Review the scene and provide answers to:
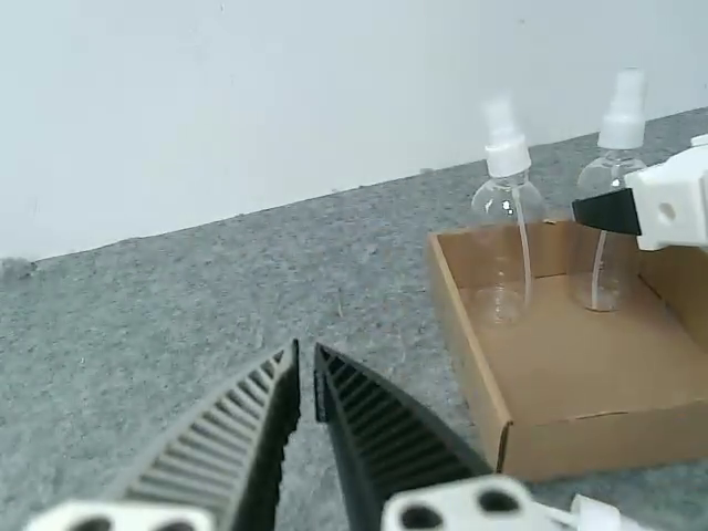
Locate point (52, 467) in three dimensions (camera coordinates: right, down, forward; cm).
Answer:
(-17.4, 11.4, 28.9)

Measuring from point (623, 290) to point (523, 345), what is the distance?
0.088 m

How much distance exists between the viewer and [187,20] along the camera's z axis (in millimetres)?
391

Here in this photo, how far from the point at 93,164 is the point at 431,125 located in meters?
0.314

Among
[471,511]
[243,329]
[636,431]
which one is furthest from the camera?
[243,329]

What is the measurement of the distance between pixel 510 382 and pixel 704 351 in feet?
0.380

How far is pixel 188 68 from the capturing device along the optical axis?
1.347ft

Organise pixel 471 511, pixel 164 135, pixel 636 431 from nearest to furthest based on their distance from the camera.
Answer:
pixel 471 511 < pixel 636 431 < pixel 164 135

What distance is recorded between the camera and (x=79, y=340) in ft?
1.229

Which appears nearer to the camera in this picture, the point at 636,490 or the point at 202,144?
the point at 636,490

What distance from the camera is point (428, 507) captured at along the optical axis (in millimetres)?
73

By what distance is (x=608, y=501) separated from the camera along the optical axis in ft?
0.788

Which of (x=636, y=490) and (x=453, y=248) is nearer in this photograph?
(x=636, y=490)

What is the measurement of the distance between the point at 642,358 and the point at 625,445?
8.8 centimetres

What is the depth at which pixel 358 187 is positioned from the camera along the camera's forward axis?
51.4 cm

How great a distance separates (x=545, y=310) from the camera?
339mm

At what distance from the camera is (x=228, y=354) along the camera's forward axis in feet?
1.127

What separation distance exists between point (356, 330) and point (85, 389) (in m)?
0.185

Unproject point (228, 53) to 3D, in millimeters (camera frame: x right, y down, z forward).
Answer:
(-103, -178, 412)

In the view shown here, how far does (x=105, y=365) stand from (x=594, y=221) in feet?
1.074

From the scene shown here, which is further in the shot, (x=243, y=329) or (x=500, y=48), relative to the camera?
(x=500, y=48)

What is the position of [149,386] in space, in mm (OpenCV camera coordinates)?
(-133, 76, 329)

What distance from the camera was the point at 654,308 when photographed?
0.329 metres
